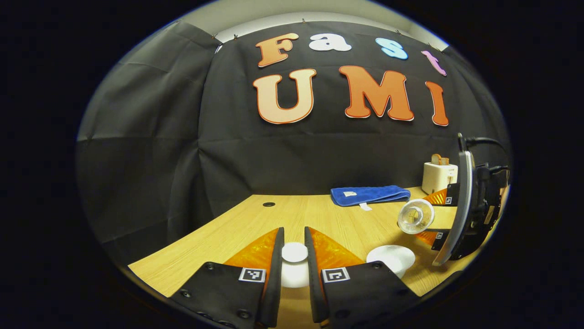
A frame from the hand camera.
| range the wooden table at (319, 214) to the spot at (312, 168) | 10.3 inches. |
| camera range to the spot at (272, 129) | 25.8 inches. |
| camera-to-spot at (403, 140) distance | 20.3 inches. |
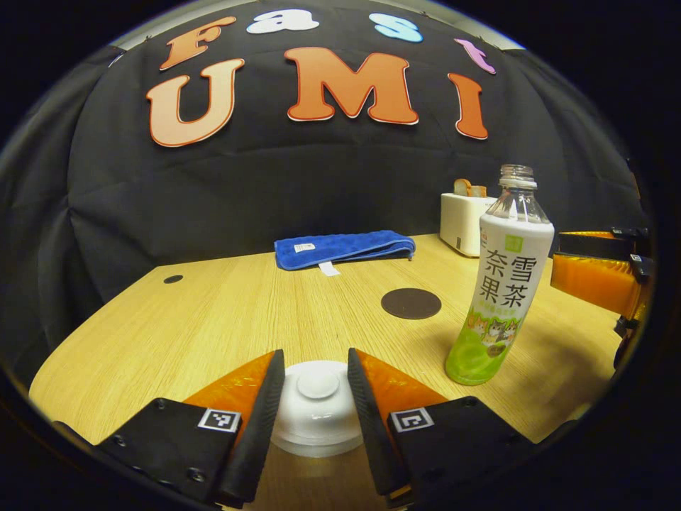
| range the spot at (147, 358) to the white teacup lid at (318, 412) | 10.6 inches. |
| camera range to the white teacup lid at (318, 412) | 3.8 inches. |
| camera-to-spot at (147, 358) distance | 7.5 inches. |
